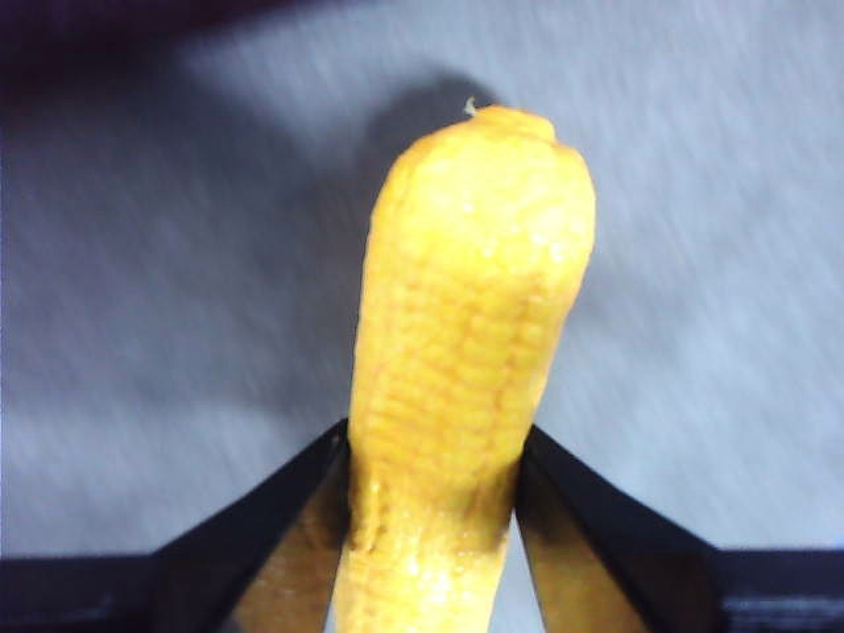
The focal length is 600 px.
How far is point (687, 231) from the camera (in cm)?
14.5
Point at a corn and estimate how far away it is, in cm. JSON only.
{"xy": [479, 247], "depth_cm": 9.0}
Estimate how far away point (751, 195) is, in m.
0.144
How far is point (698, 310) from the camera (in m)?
0.150
